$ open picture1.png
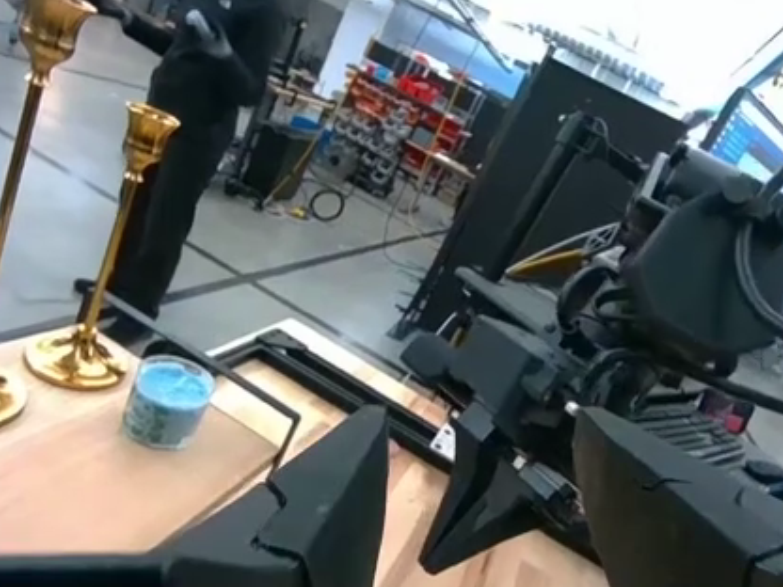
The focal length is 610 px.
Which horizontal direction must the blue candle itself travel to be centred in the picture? Right.
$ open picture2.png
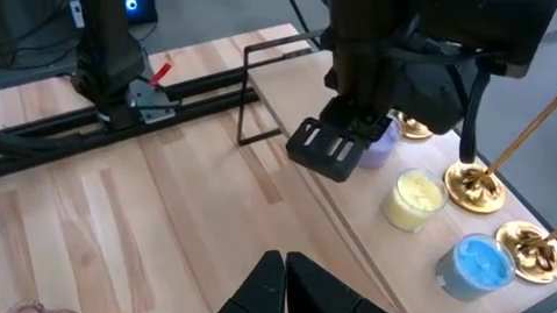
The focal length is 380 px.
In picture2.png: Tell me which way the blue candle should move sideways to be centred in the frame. Left.
